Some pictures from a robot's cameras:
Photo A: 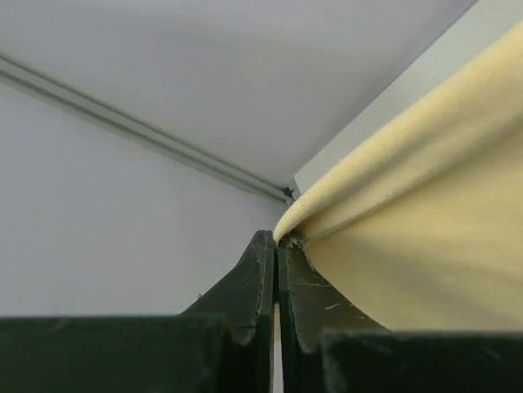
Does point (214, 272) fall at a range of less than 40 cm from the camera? nope
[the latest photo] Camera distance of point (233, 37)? 69.5 cm
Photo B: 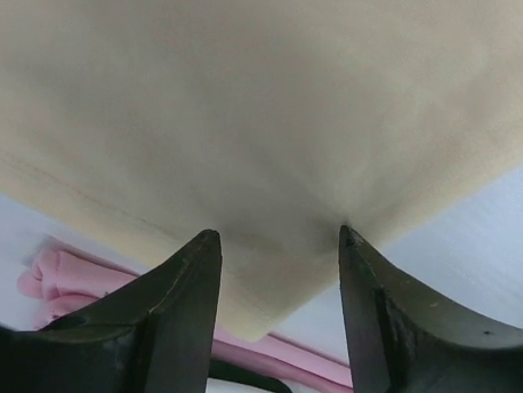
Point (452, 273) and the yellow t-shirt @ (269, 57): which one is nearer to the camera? the yellow t-shirt @ (269, 57)
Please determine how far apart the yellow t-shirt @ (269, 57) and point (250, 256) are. 7.8 cm
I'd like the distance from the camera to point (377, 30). 10.2 cm
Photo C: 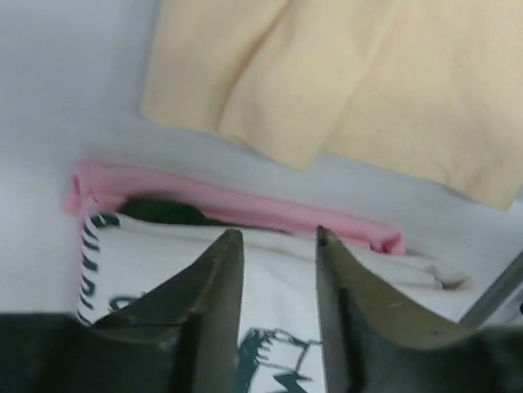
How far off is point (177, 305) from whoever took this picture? 8.5 cm
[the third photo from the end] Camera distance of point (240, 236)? 77.6 cm
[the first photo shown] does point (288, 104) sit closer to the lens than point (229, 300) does nope
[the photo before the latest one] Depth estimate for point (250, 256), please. 16.4 cm
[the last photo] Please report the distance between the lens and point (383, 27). 20.5 cm
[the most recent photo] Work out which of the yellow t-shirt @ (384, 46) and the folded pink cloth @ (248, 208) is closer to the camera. the yellow t-shirt
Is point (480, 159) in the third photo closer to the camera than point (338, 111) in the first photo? yep
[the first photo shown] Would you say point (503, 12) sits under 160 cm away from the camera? yep
